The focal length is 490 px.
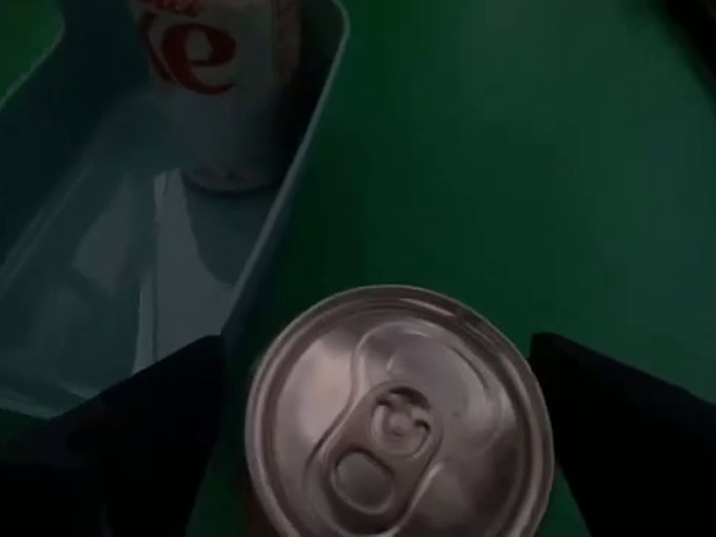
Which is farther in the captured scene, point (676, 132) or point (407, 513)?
point (676, 132)

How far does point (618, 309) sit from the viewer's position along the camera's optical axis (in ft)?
0.82

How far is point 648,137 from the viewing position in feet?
1.02

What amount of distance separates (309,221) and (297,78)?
72 mm

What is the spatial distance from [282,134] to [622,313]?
0.19 meters

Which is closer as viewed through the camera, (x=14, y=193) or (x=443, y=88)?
(x=14, y=193)

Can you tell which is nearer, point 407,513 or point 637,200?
point 407,513

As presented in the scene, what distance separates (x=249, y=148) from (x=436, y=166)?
4.37 inches

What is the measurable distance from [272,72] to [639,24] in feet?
1.01

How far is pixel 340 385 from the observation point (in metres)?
0.09

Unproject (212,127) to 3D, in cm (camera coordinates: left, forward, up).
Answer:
(6.5, 21.1, 6.3)

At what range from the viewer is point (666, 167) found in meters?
0.30

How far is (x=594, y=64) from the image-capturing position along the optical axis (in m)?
0.34

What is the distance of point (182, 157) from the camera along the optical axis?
0.800ft

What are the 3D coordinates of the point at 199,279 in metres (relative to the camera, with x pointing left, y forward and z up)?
(0.078, 0.230, -0.005)

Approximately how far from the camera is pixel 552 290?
25.1 centimetres

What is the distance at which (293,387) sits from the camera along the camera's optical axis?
0.09 meters
